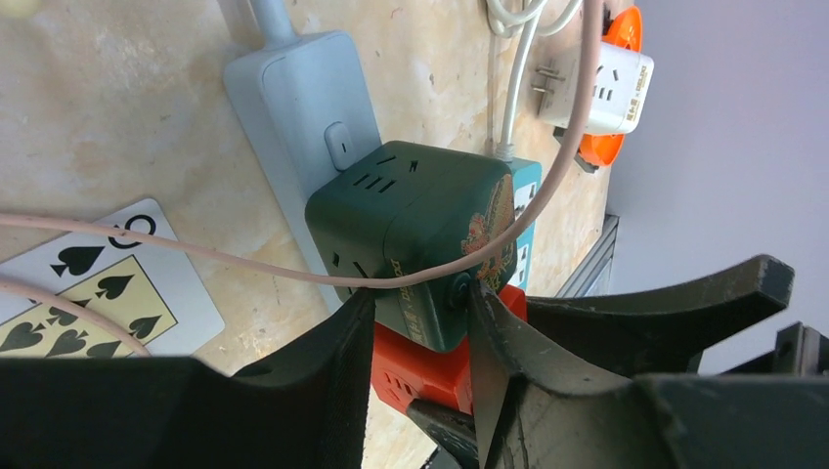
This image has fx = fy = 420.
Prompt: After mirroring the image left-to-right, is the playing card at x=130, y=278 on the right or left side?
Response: Right.

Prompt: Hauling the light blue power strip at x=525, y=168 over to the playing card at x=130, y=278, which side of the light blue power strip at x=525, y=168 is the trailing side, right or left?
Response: Right.

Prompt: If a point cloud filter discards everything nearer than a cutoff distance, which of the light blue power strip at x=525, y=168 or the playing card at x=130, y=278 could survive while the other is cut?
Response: The light blue power strip.

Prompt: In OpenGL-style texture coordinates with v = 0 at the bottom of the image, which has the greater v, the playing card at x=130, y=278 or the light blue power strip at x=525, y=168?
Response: The light blue power strip.

